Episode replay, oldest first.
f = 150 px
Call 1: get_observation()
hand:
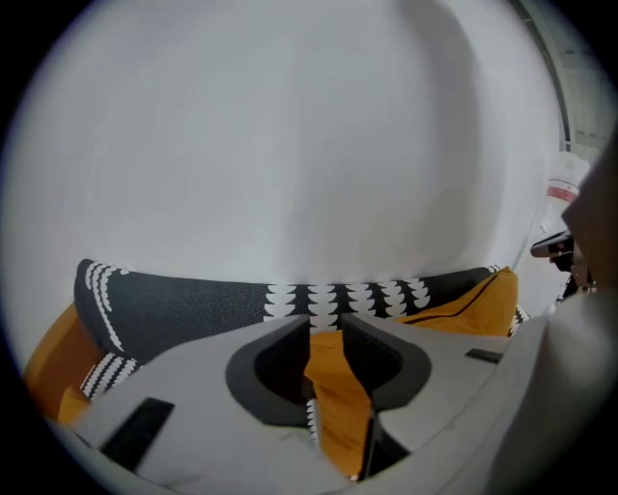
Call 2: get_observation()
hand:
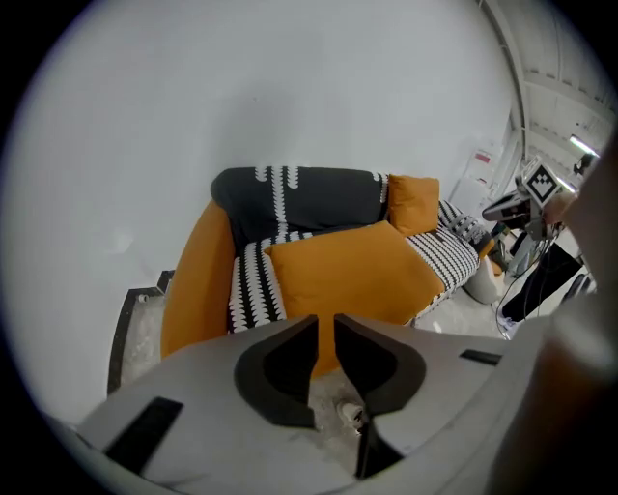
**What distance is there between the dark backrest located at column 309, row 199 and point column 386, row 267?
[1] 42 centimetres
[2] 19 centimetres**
1

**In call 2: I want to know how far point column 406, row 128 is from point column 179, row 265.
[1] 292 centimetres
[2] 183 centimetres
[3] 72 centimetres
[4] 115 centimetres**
4

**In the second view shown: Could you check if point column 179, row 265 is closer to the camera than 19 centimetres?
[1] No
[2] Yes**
1

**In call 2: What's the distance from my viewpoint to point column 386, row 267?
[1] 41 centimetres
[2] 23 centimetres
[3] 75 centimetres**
1

